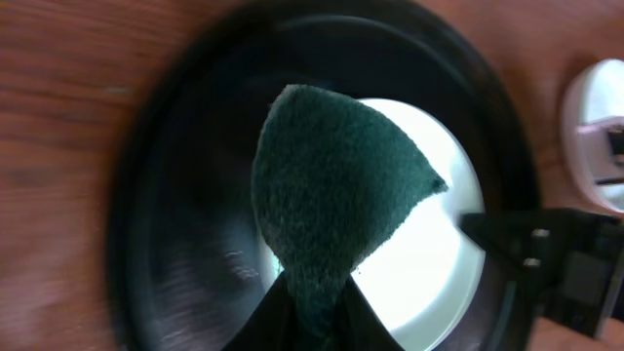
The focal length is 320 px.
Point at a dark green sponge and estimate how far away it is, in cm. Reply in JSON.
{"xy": [343, 174], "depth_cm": 8.2}
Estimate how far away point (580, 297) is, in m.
0.18
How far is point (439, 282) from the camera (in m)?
0.26
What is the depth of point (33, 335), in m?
0.15
